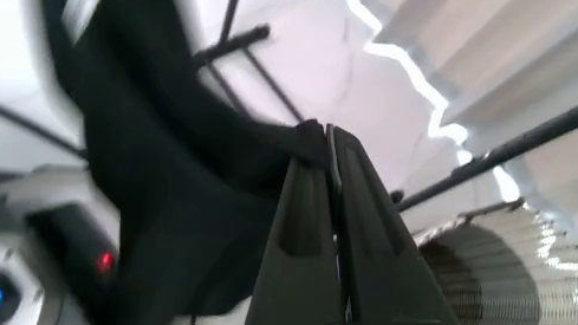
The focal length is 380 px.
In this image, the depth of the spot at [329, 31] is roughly 1437 millimeters.
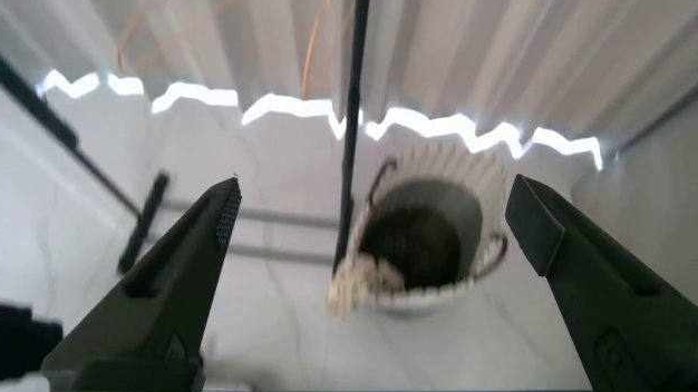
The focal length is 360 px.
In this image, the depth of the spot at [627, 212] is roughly 1227 millimeters.
